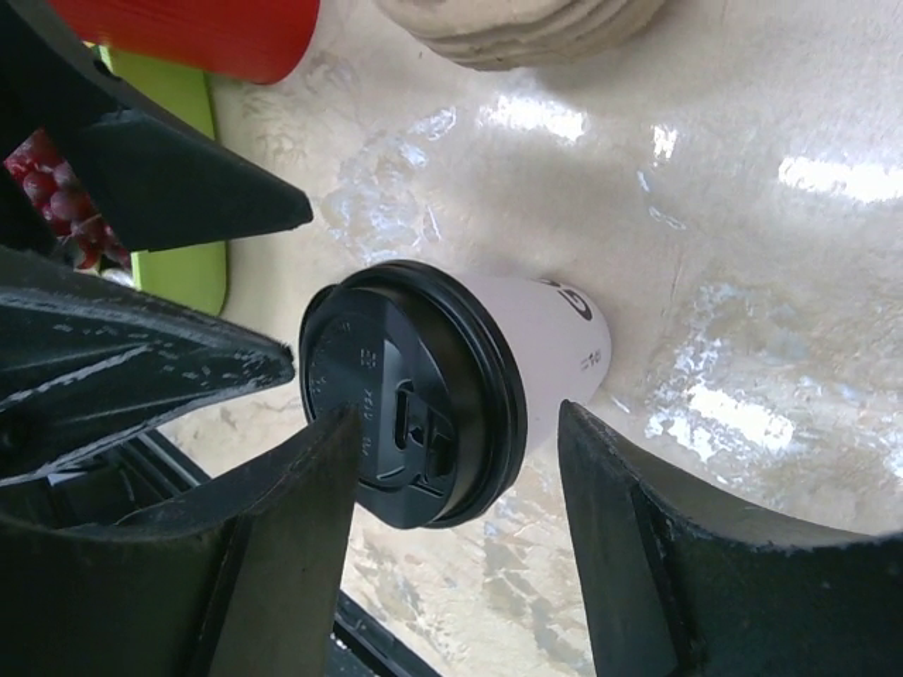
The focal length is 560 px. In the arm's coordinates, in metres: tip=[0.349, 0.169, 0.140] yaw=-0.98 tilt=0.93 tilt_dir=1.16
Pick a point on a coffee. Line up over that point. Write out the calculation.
Coffee: pixel (425, 397)
Where the gripper would land: (481, 405)
Gap right in the image: about -0.014 m
Gap up in the image: about 0.002 m
Image right, in the arm's axes = (cos(yaw), sin(yaw)) = (cos(-0.98), sin(-0.98)) = (0.557, -0.830)
Image up, in the arm's axes = (-sin(yaw), cos(yaw)) = (0.830, 0.557)
Move = gap right * image right + gap up * image up = -0.014 * (0.557, -0.830) + 0.002 * (0.830, 0.557) = (-0.006, 0.013) m
New position = tip + move = (0.349, 0.169) + (-0.006, 0.013) = (0.343, 0.182) m
Length of the move = sqrt((-0.006)^2 + 0.013^2) = 0.014 m
Lined up to begin with (within 0.02 m)? 0.014 < 0.02, so yes
